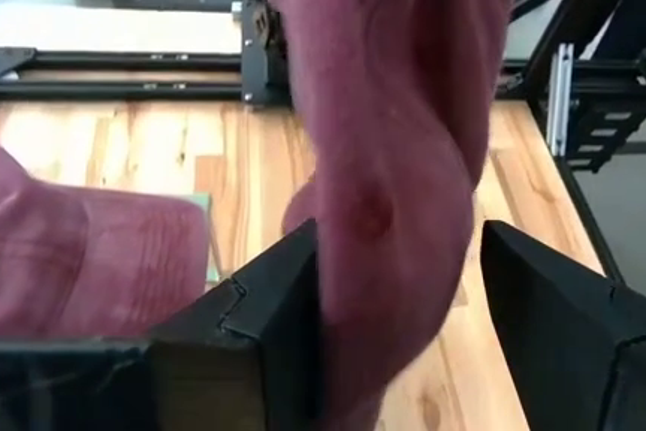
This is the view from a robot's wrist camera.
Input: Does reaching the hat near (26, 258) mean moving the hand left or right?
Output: left
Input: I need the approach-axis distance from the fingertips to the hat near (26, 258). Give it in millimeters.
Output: 142
